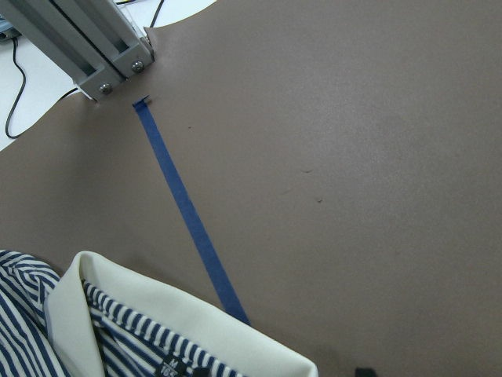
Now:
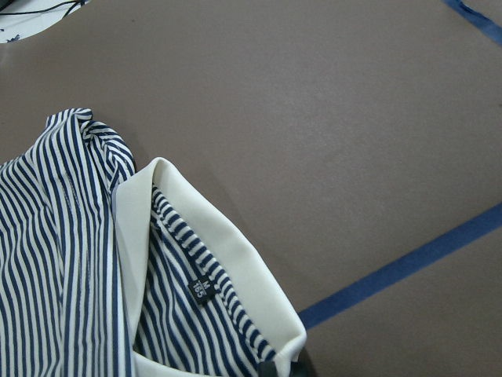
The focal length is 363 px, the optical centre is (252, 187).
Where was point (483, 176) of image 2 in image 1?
out of view
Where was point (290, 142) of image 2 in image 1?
out of view
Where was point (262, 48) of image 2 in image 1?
out of view
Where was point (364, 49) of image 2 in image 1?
out of view
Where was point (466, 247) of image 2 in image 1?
out of view
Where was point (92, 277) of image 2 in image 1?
out of view
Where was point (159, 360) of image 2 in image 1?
out of view
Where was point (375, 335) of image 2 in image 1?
out of view
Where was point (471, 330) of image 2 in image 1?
out of view
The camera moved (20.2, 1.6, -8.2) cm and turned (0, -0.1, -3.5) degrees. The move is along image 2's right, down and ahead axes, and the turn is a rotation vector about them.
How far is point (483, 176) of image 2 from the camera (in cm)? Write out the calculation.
Match in image 1: out of view, so can't triangulate
Estimated depth: about 19.5 cm
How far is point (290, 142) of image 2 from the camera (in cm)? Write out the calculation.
Match in image 1: out of view, so can't triangulate
Estimated depth: about 24.2 cm
